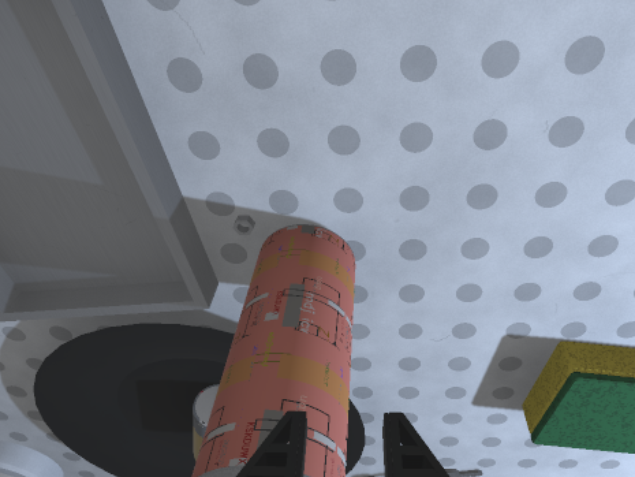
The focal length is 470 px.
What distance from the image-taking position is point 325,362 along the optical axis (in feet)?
0.595

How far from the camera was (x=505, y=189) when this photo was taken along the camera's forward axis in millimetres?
223

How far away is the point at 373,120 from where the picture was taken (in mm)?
208

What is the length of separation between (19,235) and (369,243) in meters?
0.192

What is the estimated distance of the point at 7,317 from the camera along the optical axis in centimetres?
28.6

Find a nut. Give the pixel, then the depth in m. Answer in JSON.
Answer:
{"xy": [242, 228], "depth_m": 0.251}

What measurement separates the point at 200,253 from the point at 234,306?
49 mm

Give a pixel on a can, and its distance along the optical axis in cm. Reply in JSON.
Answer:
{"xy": [287, 373], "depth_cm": 17.1}

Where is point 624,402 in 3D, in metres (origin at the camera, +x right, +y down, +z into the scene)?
(0.184, 0.098, 0.269)

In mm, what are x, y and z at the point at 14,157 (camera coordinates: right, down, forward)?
(-146, -39, 237)

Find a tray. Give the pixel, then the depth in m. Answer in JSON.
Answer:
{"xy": [40, 148], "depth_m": 0.232}

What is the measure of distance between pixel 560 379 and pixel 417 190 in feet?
0.507

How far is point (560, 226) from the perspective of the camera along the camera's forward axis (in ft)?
0.763

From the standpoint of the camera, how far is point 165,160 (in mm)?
230

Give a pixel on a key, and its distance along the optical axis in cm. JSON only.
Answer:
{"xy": [462, 474], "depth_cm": 39.3}

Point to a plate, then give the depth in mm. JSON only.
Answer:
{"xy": [141, 399], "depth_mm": 359}

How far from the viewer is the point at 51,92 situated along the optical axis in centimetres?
21.3

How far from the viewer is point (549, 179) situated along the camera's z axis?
217mm
